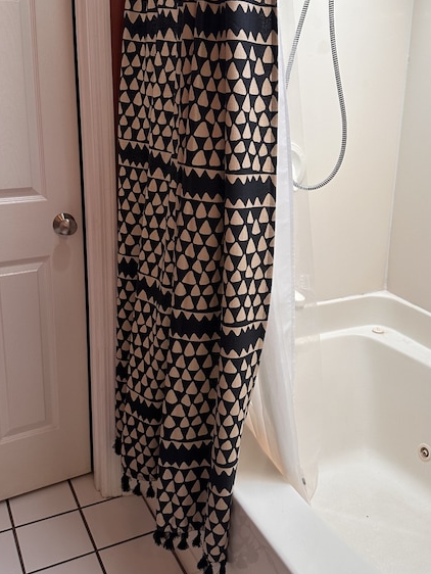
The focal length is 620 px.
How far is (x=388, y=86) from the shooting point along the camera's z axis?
1947 mm

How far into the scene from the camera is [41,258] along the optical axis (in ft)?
5.86

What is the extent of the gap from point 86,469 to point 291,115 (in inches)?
53.5

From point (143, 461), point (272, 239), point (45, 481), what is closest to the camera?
point (272, 239)

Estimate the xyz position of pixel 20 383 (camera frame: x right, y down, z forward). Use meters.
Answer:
(-0.58, 0.28, 1.88)

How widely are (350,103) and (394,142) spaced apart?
0.23 meters

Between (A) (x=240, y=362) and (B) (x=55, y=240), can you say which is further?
(B) (x=55, y=240)

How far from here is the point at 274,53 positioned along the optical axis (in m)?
1.12

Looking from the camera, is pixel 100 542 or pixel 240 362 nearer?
pixel 240 362

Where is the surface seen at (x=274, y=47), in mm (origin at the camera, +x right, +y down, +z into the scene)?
(110, -447, 1121)

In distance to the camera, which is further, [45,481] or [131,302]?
[45,481]

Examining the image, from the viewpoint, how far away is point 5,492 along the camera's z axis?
1972 mm

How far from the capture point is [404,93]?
1.98 m

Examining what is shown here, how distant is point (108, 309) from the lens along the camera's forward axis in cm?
178

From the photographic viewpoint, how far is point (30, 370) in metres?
1.88

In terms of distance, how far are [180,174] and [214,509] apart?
27.6 inches

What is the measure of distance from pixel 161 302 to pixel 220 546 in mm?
543

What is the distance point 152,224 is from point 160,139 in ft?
0.68

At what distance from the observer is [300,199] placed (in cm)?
139

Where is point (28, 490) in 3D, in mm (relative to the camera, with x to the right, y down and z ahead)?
(-586, 633, 2009)

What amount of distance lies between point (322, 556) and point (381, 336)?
3.33ft

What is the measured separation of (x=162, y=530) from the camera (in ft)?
4.80

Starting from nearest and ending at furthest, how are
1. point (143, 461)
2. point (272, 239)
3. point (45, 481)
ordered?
point (272, 239) < point (143, 461) < point (45, 481)
